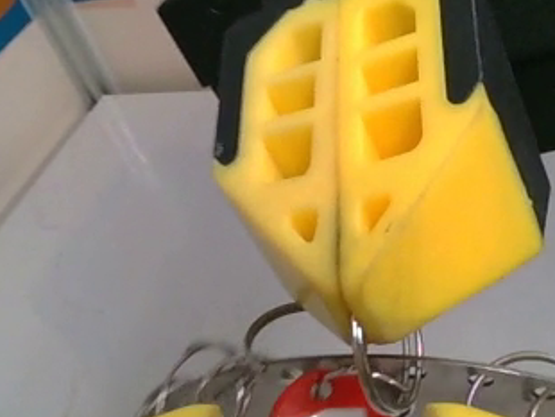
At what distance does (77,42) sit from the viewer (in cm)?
94.6

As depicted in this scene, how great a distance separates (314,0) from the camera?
0.136 meters

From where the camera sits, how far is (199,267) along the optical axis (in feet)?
2.217

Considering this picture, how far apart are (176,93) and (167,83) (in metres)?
0.053

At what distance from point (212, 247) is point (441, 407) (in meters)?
0.610

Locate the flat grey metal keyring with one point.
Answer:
(525, 376)

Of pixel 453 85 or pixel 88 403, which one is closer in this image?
pixel 453 85

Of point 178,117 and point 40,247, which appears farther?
point 178,117

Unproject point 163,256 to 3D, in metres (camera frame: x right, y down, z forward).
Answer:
(-0.111, 0.047, 0.702)

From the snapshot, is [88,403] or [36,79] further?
[36,79]

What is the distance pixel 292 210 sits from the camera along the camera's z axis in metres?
0.113

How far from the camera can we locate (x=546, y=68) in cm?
15.4

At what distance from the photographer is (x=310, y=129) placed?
12.1cm

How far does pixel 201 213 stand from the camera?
0.732 m

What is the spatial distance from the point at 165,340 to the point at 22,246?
25.3cm

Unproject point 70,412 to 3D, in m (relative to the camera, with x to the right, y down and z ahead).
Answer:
(-0.171, 0.169, 0.600)

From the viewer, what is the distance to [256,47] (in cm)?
13.7

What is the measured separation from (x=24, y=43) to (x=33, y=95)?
0.219ft
